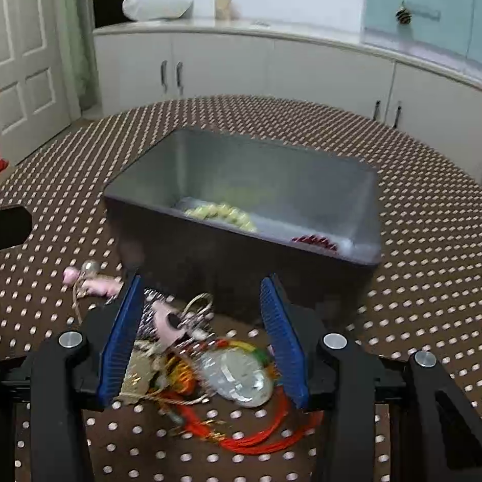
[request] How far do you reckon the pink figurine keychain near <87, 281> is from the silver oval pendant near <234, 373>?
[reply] I get 10.4 cm.
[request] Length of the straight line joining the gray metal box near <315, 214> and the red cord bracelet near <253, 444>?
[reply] They're about 15.7 cm apart.
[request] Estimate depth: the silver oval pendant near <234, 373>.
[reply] Roughly 13.6 cm from the viewpoint.
